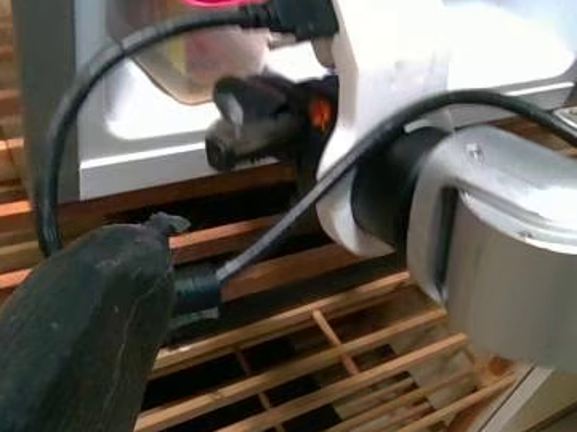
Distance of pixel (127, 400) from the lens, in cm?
About 8.4 centimeters.
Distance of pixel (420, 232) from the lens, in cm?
About 20.4 centimeters.
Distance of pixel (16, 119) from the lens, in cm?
About 27.7 centimeters.
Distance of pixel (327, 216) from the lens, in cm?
About 23.3 centimeters.
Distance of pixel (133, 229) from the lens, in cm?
About 9.3 centimeters.
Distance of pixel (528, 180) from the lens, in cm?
About 18.4 centimeters.
